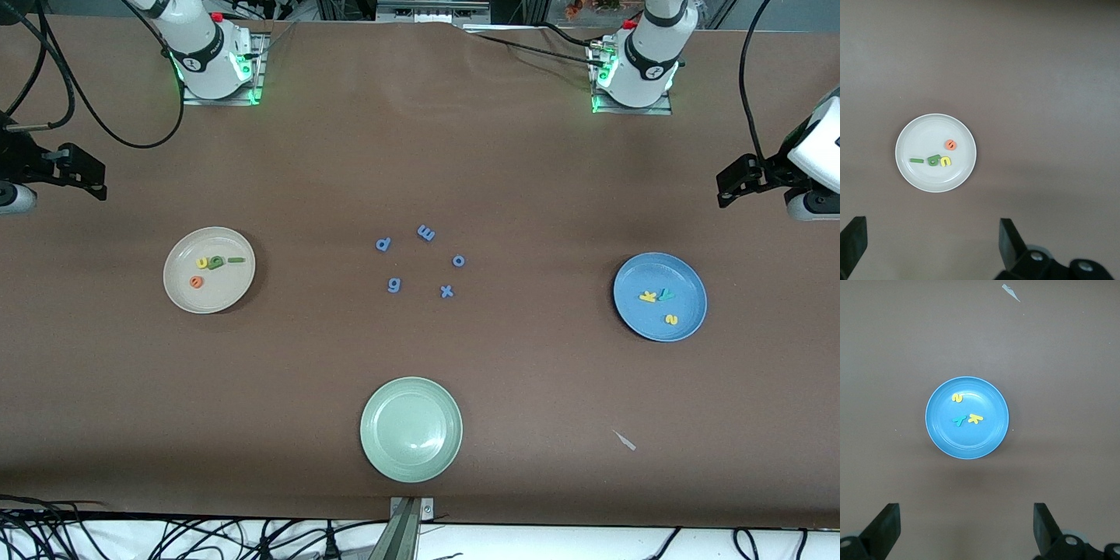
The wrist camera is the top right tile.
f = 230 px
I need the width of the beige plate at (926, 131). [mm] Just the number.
200

